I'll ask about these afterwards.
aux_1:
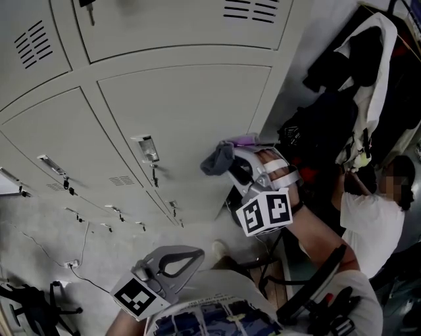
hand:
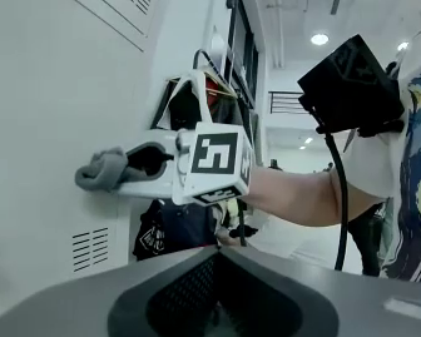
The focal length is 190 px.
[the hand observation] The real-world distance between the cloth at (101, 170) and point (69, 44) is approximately 17.0 cm.
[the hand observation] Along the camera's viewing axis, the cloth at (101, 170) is 21.7 cm out.
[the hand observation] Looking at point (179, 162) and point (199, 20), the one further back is point (199, 20).
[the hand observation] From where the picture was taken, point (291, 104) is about 457.4 cm away.
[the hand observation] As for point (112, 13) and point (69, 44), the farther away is point (112, 13).
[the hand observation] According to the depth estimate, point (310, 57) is 454.1 cm from the camera.
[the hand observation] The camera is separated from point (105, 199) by 29.2 cm.
